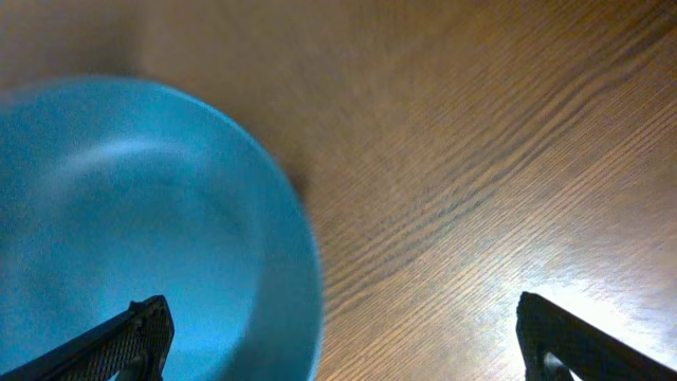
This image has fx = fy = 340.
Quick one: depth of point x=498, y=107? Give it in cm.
about 19.6 cm

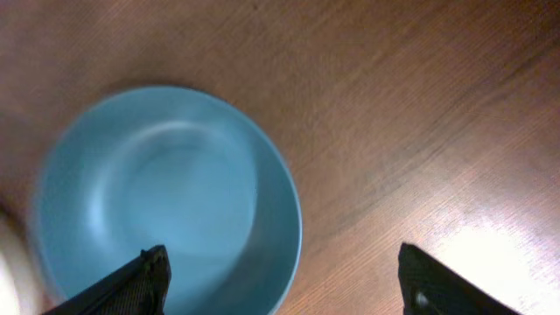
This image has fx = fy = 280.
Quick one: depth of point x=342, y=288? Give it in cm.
about 24.5 cm

